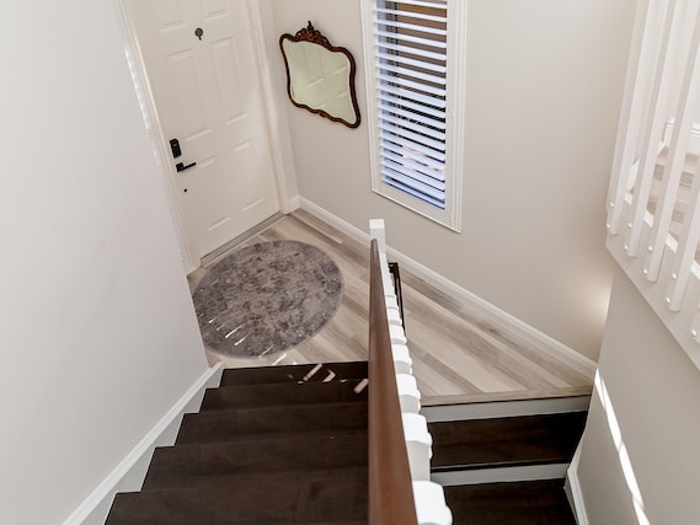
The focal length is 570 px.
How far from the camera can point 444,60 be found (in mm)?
3247

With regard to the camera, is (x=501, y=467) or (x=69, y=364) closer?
(x=69, y=364)

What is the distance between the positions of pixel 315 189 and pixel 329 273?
0.87 m

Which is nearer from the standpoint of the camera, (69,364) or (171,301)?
(69,364)

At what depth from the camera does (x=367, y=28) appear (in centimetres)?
358

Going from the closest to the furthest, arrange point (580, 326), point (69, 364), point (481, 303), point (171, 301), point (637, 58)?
point (637, 58) < point (69, 364) < point (171, 301) < point (580, 326) < point (481, 303)

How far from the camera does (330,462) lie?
2.18m

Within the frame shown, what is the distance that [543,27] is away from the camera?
8.86 feet

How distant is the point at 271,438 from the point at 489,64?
7.17ft

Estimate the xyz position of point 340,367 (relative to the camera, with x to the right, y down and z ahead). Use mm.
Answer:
(-60, 637, 3460)

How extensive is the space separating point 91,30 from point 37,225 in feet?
2.37

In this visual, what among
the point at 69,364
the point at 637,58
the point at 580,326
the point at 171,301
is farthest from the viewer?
the point at 580,326

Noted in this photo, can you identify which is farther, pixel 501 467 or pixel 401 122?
pixel 401 122

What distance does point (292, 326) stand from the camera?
396cm

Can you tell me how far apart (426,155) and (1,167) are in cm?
248

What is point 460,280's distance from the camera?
12.9ft

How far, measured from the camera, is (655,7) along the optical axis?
163cm

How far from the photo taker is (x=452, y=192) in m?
3.58

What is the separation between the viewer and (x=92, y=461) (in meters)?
2.30

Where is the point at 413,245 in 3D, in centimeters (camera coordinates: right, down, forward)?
(47, -13, 415)

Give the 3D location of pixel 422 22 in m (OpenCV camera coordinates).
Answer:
(0.43, -1.41, 3.33)

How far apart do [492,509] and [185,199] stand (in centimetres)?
303

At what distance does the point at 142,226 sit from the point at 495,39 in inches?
78.1
